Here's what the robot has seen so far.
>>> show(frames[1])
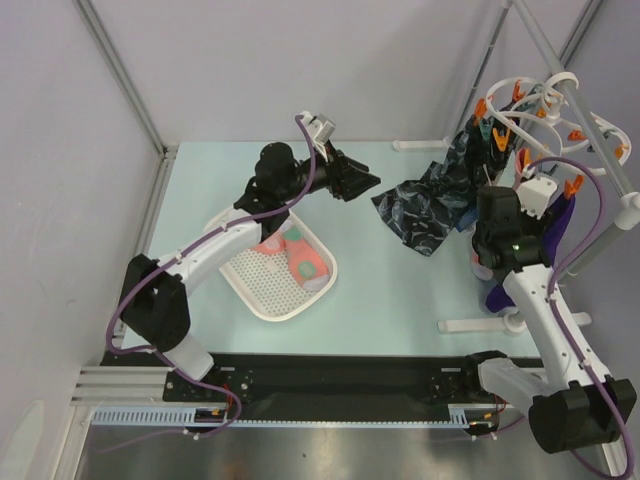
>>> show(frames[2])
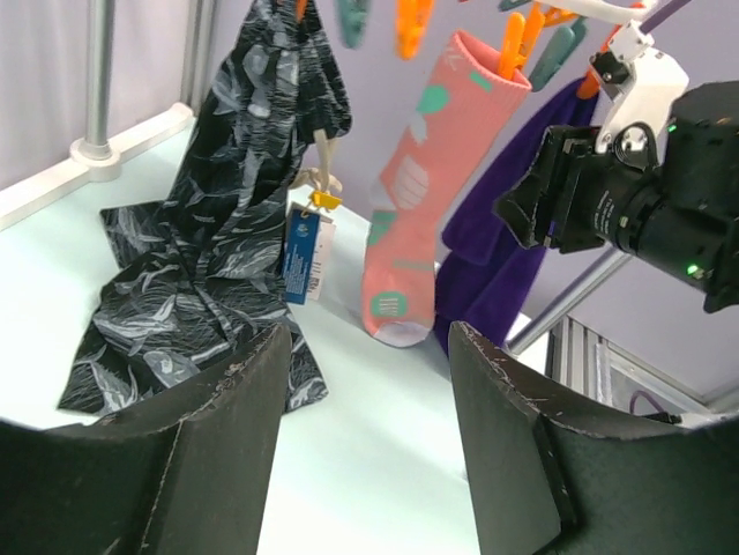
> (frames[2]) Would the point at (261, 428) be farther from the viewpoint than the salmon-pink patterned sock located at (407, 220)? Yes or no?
No.
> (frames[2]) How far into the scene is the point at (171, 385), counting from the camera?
Maybe 16.4 inches.
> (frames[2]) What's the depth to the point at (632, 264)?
The camera is 26.5 inches from the point at (632, 264).
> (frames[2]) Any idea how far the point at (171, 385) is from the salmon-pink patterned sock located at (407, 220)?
My estimate is 11.0 inches.
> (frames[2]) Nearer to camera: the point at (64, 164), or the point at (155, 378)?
The point at (155, 378) is closest.
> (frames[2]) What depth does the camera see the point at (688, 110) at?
Somewhere near 10.1 inches.
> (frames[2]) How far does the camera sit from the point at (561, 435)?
Looks like 2.5 inches.
